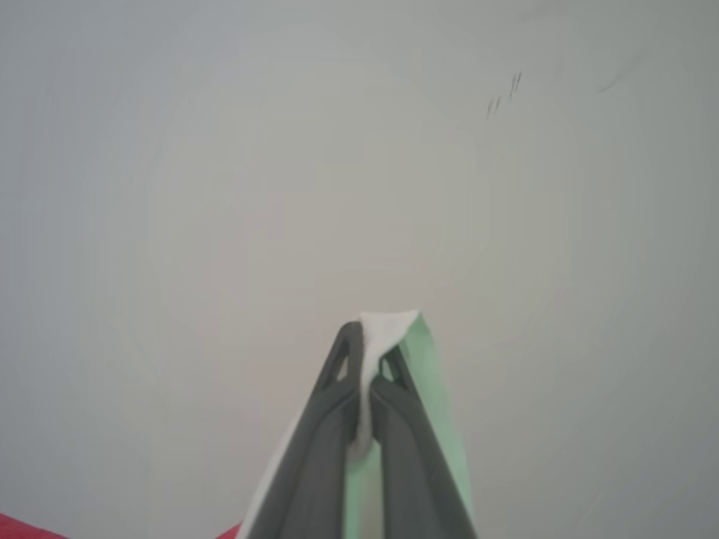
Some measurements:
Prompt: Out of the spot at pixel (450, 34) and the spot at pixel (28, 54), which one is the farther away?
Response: the spot at pixel (28, 54)

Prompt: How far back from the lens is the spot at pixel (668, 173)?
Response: approx. 27.6 cm

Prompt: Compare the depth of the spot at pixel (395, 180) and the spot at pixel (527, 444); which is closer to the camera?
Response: the spot at pixel (395, 180)

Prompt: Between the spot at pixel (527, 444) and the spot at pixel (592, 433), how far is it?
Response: approx. 5.2 cm

